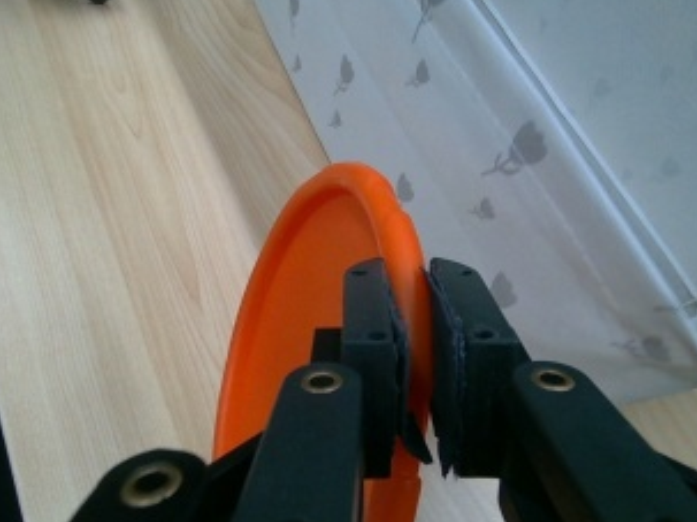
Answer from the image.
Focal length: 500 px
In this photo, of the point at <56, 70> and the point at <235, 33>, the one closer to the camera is the point at <56, 70>.
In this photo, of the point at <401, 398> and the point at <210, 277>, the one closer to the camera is the point at <401, 398>.
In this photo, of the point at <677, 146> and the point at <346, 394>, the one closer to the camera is the point at <346, 394>.
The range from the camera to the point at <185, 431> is thirty centimetres.
